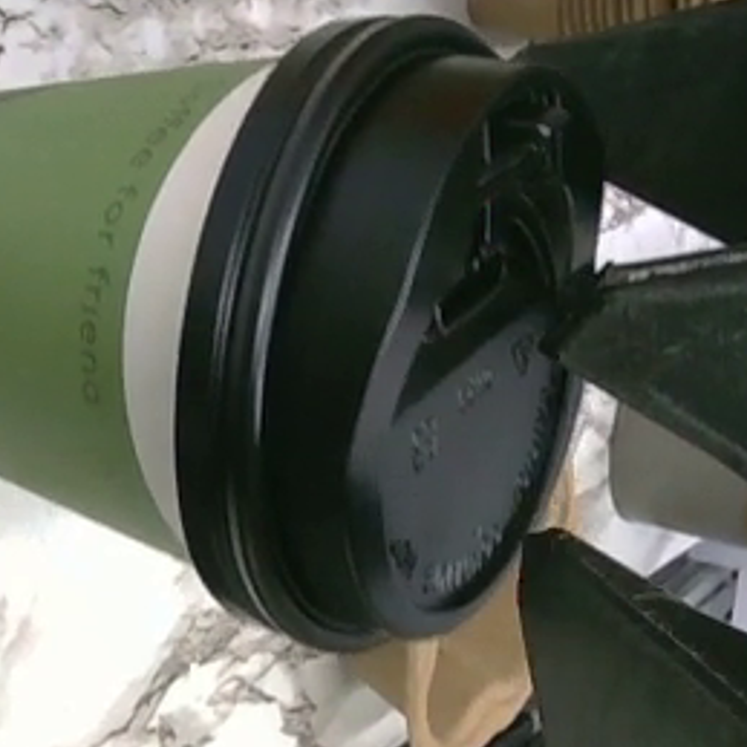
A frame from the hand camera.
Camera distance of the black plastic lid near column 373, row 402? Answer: 0.124 metres, roughly.
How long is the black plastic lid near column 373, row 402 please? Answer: Around 0.080 metres, longest side.
